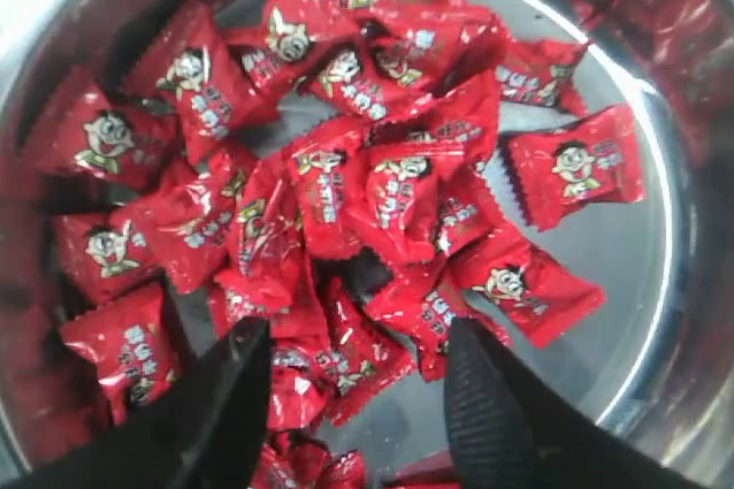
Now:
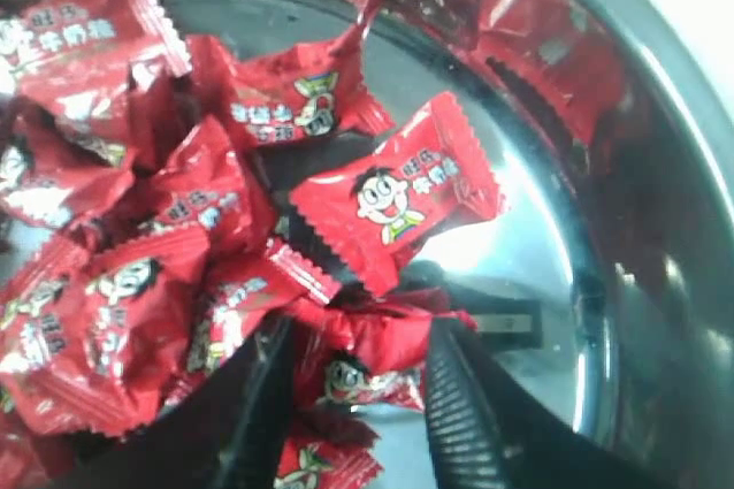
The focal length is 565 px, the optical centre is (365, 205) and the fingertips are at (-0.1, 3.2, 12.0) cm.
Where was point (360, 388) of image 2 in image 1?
[513, 296]
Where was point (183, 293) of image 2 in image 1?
[439, 187]
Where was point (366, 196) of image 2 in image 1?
[564, 159]
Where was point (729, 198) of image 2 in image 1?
out of view
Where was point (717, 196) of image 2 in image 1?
out of view
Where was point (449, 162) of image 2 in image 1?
[619, 153]
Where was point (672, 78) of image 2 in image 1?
out of view
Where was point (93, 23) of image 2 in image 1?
out of view
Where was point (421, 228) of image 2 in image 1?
[592, 193]
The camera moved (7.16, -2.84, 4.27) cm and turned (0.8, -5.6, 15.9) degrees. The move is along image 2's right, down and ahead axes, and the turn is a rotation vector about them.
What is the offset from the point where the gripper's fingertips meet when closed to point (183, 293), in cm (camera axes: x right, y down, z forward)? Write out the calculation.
Match in image 1: (439, 187)
Lens distortion: small
Corrected for the turn = (439, 187) rotated by (-0.8, 5.6, -15.9) degrees = (488, 167)
Disparity in x = 488 − 183 = 305 px
Pixels from centre = 488 − 365 = 123 px
Depth = (focal length × move right − pixels from centre × move ahead) / disparity = (565 × 7.16 − 123 × 4.27) / 305 = (4045.4 − 525.21) / 305 = 3520.19 / 305 = 11.5 cm
Right of the camera = (x − centre x) × depth / focal length = (183 − 365) × 11.5 / 565 = -3.7 cm
Down from the camera = (y − centre y) × depth / focal length = (293 − 205) × 11.5 / 565 = 1.8 cm
From the fingertips = (right, down, depth) − fingertips = (-3.7, 1.8, 11.5) − (-0.1, 3.2, 12.0) = (-3.6, -1.4, -0.5) cm
Is that point where the fingertips would close? maybe
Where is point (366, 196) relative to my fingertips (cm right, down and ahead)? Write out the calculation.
Match in image 1: (564, 159)
Lens distortion: small
Corrected for the turn = (564, 159) rotated by (-0.8, 5.6, -15.9) degrees = (607, 103)
Disparity in x = 607 − 366 = 241 px
Pixels from centre = 607 − 365 = 242 px
Depth = (focal length × move right − pixels from centre × move ahead) / disparity = (565 × 7.16 − 242 × 4.27) / 241 = (4045.4 − 1033.34) / 241 = 3012.06 / 241 = 12.5 cm
Right of the camera = (x − centre x) × depth / focal length = (366 − 365) × 12.5 / 565 = 0.0 cm
Down from the camera = (y − centre y) × depth / focal length = (196 − 205) × 12.5 / 565 = -0.2 cm
From the fingertips = (right, down, depth) − fingertips = (0.0, -0.2, 12.5) − (-0.1, 3.2, 12.0) = (0.1, -3.4, 0.5) cm
Is that point where the fingertips would close? no
